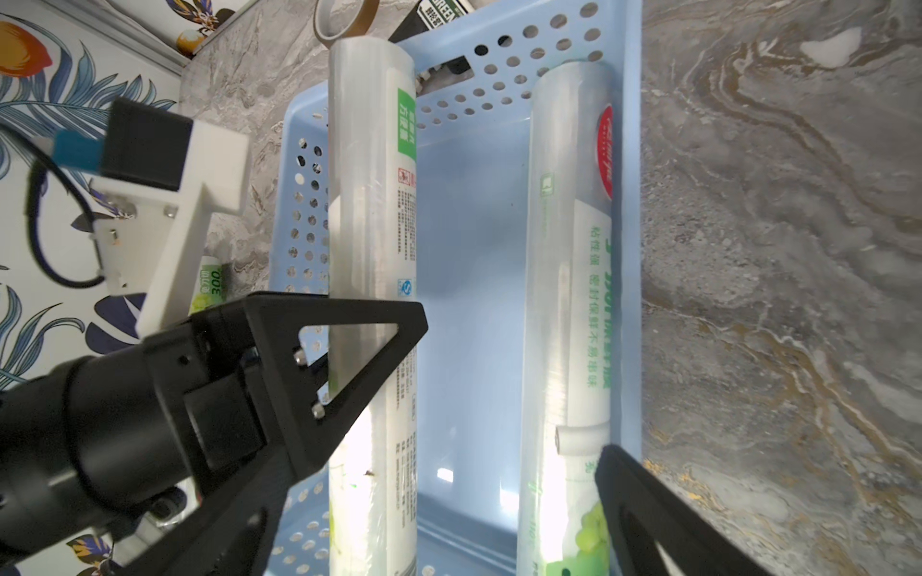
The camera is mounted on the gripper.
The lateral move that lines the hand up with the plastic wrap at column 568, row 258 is 0.064 meters right.
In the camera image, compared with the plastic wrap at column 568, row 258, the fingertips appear lower.
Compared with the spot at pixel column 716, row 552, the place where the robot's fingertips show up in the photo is higher.
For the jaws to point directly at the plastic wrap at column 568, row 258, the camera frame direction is up.
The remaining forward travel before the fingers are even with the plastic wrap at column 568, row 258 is 0.101 meters.
